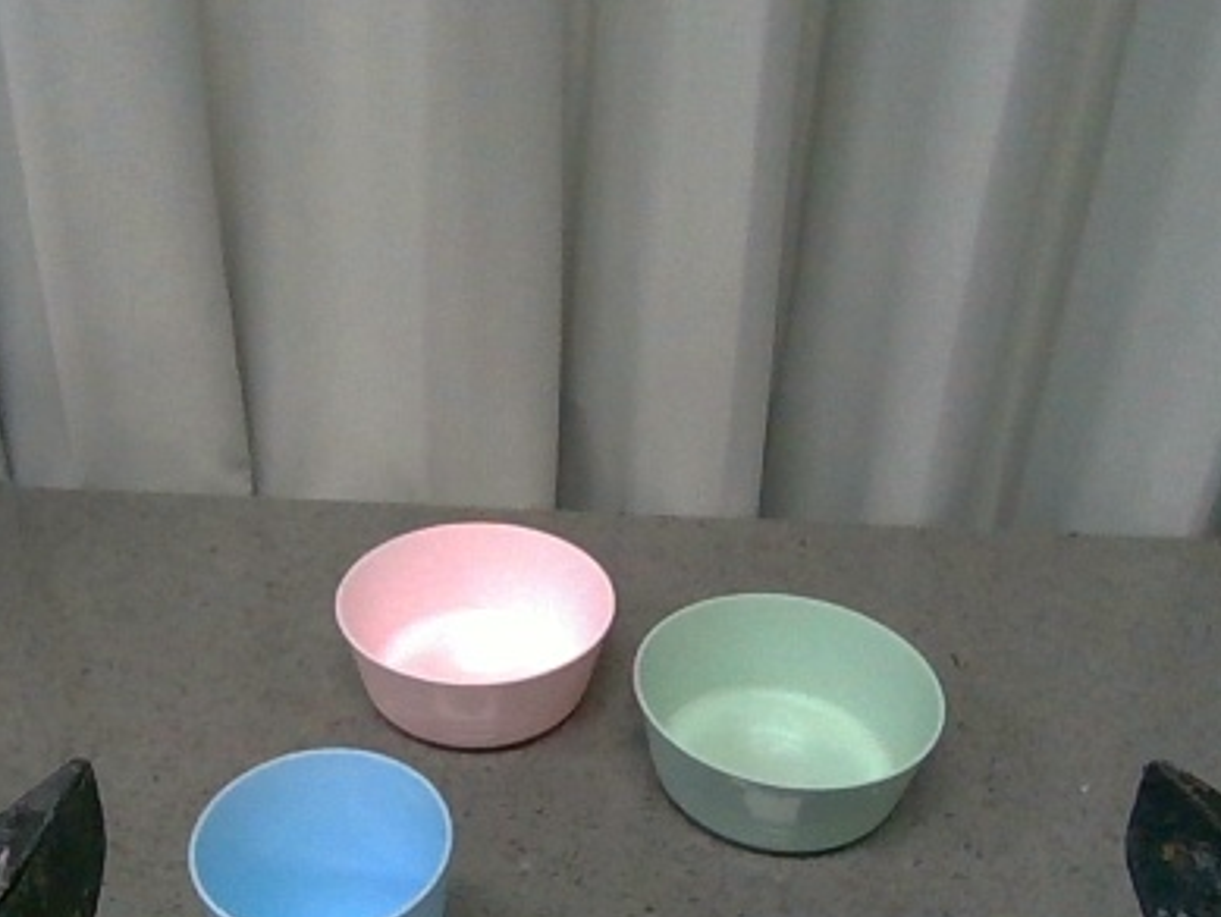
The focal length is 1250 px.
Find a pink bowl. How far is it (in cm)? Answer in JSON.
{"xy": [472, 629], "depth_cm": 58.5}
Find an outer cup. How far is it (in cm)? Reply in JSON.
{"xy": [321, 906], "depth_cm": 41.7}
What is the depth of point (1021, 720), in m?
0.534
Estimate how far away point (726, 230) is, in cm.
60.6
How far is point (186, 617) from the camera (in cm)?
60.1
